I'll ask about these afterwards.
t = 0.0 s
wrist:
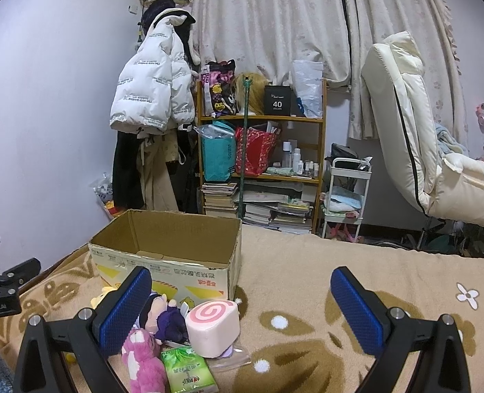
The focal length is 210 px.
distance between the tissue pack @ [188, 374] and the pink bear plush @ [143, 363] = 2.2 inches
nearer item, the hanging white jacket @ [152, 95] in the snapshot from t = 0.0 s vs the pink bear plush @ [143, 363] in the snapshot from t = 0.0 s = the pink bear plush
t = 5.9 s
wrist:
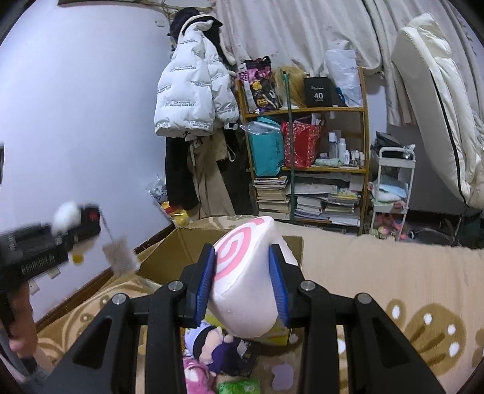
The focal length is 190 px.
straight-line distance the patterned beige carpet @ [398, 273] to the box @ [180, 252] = 18.6 inches
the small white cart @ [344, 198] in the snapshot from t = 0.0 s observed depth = 39.2 inches
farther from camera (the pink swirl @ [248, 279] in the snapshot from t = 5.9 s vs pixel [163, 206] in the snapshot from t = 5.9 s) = pixel [163, 206] in the snapshot from t = 5.9 s
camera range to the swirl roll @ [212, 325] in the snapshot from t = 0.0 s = 8.3 inches
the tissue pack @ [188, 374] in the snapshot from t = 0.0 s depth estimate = 7.0 inches
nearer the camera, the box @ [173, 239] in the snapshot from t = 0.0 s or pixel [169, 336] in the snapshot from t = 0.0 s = pixel [169, 336] in the snapshot from t = 0.0 s
